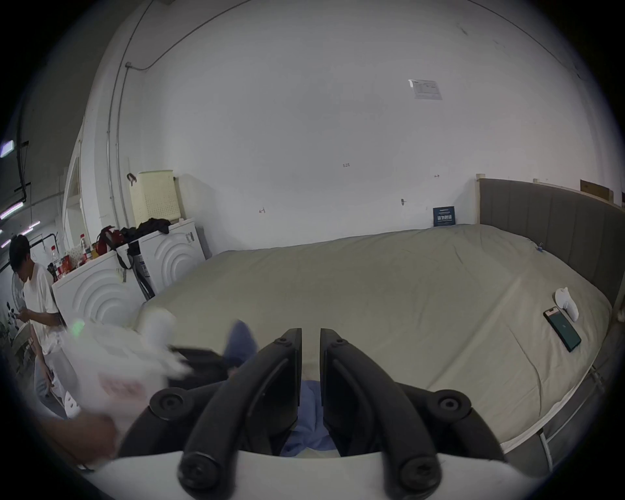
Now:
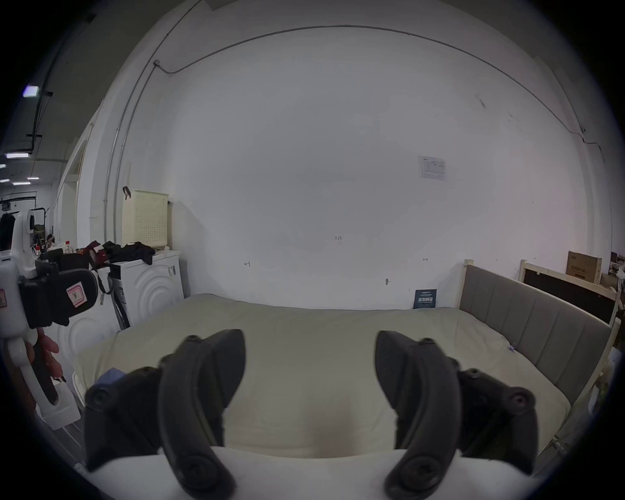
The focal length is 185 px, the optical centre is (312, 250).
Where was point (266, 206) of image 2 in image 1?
[269, 151]
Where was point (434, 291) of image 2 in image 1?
[451, 208]
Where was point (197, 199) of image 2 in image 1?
[201, 165]
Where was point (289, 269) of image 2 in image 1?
[303, 206]
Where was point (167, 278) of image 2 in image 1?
[186, 245]
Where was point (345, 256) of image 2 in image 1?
[356, 181]
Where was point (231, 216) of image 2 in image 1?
[238, 170]
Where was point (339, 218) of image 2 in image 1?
[342, 146]
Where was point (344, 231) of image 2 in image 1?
[350, 158]
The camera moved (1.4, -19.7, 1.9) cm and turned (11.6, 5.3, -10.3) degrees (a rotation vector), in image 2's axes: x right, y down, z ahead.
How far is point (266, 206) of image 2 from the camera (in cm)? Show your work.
Match in image 1: (269, 151)
Lens distortion: too large to triangulate
Depth by eye: about 121.8 cm
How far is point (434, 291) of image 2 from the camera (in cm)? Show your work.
Match in image 1: (451, 208)
Lens distortion: too large to triangulate
Depth by eye: about 112.8 cm
